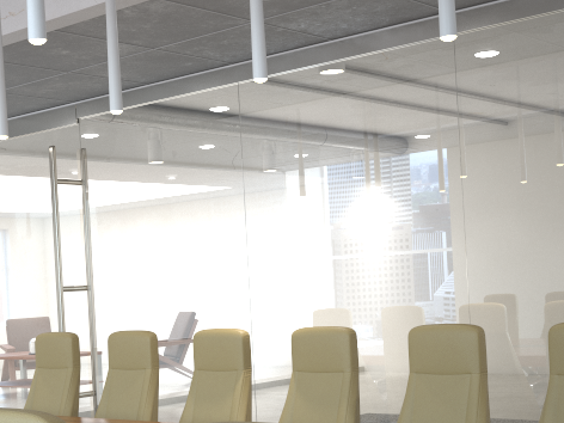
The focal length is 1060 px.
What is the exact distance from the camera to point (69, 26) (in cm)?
728

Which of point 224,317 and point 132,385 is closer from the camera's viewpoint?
point 132,385

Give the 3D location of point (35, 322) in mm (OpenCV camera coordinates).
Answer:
(-2474, 1106, 10460)

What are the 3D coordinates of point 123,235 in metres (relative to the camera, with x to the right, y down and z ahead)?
(-1.46, 0.22, 9.68)

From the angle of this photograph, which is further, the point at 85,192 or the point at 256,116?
the point at 85,192

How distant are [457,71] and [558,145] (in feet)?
3.07

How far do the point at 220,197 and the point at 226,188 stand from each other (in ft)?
0.34

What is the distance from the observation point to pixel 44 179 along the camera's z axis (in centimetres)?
1039

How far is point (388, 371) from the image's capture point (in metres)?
7.89

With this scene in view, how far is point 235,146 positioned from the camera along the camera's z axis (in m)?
8.86

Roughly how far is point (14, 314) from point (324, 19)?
494 cm

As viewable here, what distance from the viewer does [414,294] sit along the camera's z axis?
25.5 feet

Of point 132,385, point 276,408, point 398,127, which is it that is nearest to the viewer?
point 132,385

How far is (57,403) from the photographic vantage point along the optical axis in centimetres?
741

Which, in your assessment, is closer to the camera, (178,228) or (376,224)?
(376,224)

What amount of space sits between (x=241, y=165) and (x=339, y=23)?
164cm

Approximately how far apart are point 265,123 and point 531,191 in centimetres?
237

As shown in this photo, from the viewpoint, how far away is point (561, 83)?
7.13 meters

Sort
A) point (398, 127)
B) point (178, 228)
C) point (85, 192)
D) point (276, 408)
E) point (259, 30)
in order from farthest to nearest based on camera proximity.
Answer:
point (85, 192) > point (178, 228) > point (276, 408) > point (398, 127) > point (259, 30)

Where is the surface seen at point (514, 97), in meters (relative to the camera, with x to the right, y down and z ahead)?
(1.56, -0.76, 7.33)

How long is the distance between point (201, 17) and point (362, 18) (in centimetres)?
117

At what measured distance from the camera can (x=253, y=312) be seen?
8699 millimetres

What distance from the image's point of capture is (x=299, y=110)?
8.45 meters
